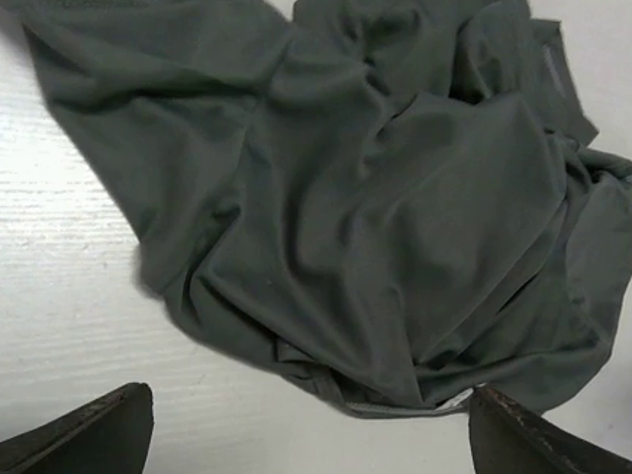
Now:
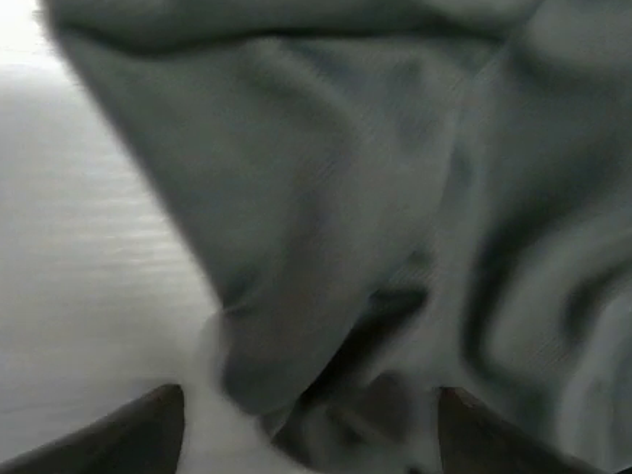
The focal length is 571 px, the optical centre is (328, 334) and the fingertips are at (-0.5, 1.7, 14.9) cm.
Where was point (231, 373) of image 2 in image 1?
[144, 270]
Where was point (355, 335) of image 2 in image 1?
[209, 239]
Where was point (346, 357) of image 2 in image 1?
[206, 251]
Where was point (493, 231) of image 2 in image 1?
[288, 190]
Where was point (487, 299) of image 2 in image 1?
[292, 229]
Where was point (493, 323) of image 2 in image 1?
[298, 244]
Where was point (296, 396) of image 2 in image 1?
[181, 276]
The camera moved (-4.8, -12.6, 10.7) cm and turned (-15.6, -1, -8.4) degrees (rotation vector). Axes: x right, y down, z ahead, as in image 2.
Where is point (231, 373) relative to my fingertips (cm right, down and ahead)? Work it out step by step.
Same point in image 1: (144, 270)
Lens distortion: small
Corrected for the turn = (144, 270) rotated by (15.6, 1, 8.4) degrees = (165, 76)
Parallax in y = 76 - 373 = -297 px
Pixels from centre = 76 - 334 = -258 px
Depth = (focal length × move down - pixels from centre × move ahead) / parallax = (571 × (-12.6) - (-258) × 10.7) / (-297) = (-7194.6 - (-2760.6)) / (-297) = -4434 / (-297) = 14.9 cm
Right of the camera = (x - centre x) × depth / focal length = (231 - 328) × 14.9 / 571 = -2.5 cm
Down from the camera = (y - centre y) × depth / focal length = (373 - 334) × 14.9 / 571 = 1.0 cm
From the fingertips = (right, down, depth) - fingertips = (-2.5, 1.0, 14.9) - (-0.5, 1.7, 14.9) = (-2.0, -0.7, 0.0) cm
Between the fingers? maybe
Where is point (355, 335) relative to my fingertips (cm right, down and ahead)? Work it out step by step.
Same point in image 1: (209, 239)
Lens distortion: small
Corrected for the turn = (209, 239) rotated by (15.6, 1, 8.4) degrees = (237, 50)
Parallax in y = 50 - 335 = -285 px
Pixels from centre = 50 - 334 = -284 px
Depth = (focal length × move down - pixels from centre × move ahead) / parallax = (571 × (-12.6) - (-284) × 10.7) / (-285) = (-7194.6 - (-3038.8)) / (-285) = -4155.8 / (-285) = 14.6 cm
Right of the camera = (x - centre x) × depth / focal length = (355 - 328) × 14.6 / 571 = 0.7 cm
Down from the camera = (y - centre y) × depth / focal length = (335 - 334) × 14.6 / 571 = 0.0 cm
From the fingertips = (right, down, depth) - fingertips = (0.7, 0.0, 14.6) - (-0.5, 1.7, 14.9) = (1.2, -1.7, -0.3) cm
Between the fingers? maybe
